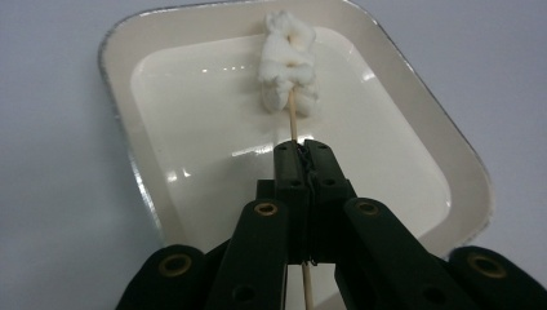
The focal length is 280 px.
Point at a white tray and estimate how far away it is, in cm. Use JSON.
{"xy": [194, 168], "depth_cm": 11.9}
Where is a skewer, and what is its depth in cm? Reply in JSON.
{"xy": [294, 123], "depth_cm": 12.6}
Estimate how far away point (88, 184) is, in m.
0.108
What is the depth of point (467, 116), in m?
0.182
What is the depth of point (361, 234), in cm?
6.1
